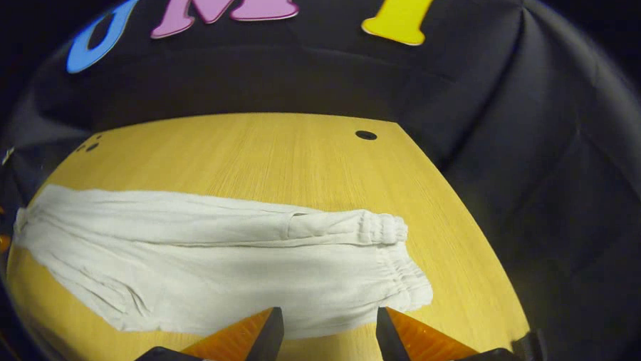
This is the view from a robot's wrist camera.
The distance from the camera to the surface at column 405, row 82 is 51.9 cm.
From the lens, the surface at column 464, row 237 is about 27.4 cm away.
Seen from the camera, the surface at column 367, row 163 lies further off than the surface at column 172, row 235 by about 20.4 cm.
